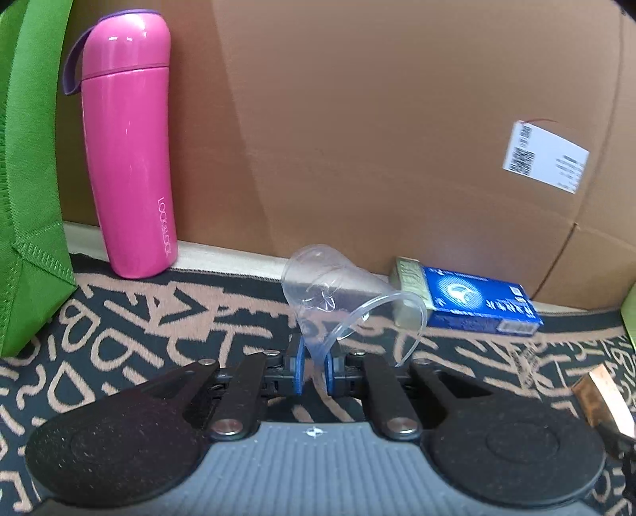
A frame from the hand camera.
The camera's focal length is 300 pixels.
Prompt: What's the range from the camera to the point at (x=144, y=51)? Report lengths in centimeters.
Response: 11.9 cm

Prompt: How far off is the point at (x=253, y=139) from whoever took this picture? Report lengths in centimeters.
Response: 18.8 cm

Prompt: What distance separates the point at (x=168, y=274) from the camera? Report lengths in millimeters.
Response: 213 mm

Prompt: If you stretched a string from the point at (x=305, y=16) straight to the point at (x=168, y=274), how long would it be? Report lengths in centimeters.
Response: 20.9 cm

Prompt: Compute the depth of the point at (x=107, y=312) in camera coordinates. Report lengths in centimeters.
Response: 16.9 cm

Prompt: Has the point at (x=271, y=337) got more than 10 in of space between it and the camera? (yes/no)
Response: no

